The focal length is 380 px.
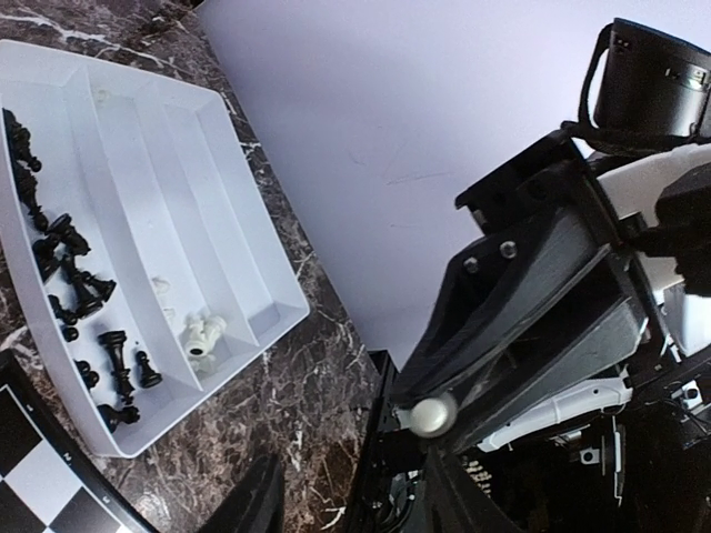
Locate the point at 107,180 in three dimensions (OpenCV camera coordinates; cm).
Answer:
(-16.3, -6.0, 22.1)

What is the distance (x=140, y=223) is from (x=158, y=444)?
6.51 inches

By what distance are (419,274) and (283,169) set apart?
0.28 meters

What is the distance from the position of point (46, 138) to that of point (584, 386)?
0.56 m

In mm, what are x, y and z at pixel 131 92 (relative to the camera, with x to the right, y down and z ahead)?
(-196, -161, 286)

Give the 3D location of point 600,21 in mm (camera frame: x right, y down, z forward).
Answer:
(395, -383, 413)

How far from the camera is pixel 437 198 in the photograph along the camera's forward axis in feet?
1.87

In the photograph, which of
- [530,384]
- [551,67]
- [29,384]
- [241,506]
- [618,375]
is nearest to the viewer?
[241,506]

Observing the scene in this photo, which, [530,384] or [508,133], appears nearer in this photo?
[530,384]

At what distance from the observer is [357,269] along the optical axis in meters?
0.64

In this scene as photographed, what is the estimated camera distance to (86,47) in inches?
9.86

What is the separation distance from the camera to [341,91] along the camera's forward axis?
538mm

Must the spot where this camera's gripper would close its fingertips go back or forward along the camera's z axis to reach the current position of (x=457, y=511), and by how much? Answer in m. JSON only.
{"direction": "back", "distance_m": 0.026}

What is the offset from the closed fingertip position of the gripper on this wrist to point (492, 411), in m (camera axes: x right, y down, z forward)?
(0.040, -0.013, 0.006)

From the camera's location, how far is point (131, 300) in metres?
0.23

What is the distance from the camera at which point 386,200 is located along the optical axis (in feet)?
1.92

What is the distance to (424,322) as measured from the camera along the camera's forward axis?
25.53 inches

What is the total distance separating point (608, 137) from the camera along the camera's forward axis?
0.14 metres

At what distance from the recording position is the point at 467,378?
100mm

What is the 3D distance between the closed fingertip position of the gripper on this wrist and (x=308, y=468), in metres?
0.30

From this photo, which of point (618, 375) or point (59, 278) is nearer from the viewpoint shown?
point (59, 278)

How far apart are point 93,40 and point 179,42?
0.16 metres

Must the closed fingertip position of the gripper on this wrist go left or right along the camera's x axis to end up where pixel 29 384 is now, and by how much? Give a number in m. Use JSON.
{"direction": "left", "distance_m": 0.161}

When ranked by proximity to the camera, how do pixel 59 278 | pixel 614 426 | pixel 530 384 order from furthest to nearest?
pixel 614 426, pixel 59 278, pixel 530 384

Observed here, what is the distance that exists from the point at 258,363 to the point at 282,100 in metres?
0.41

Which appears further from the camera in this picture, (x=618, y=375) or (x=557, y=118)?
(x=557, y=118)

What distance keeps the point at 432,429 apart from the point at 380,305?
55.7cm
